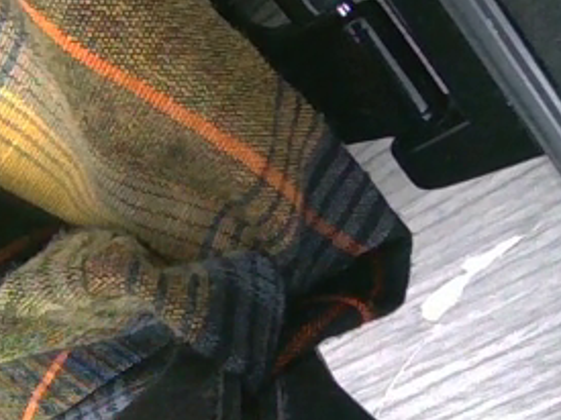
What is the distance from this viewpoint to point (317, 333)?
12.0cm

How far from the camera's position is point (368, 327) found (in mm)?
187

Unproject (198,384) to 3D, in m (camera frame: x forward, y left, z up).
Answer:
(0.104, 0.010, -0.021)

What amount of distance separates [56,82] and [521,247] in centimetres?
9.4

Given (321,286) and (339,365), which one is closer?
(321,286)

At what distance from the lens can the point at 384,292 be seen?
12.6 cm

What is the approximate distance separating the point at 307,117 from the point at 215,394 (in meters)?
0.039

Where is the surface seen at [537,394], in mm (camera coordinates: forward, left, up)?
(186, -54, -39)

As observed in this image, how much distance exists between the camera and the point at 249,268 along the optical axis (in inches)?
4.80

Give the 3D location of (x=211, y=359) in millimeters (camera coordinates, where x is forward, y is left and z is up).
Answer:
(113, 9, -19)

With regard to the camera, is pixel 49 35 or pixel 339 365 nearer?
pixel 49 35

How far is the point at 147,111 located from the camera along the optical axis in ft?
0.388

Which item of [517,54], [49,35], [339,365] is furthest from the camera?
[339,365]

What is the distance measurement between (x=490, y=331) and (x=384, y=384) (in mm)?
27

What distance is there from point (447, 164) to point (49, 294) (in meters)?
0.057

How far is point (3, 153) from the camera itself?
0.133 m

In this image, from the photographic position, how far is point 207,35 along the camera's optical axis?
115 mm

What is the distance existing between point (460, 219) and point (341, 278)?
0.052m

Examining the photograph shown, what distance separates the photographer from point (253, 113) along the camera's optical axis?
0.385 feet

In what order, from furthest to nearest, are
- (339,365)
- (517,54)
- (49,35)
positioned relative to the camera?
(339,365) > (49,35) > (517,54)

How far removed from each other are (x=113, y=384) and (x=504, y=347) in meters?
0.080

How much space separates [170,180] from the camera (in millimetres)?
123
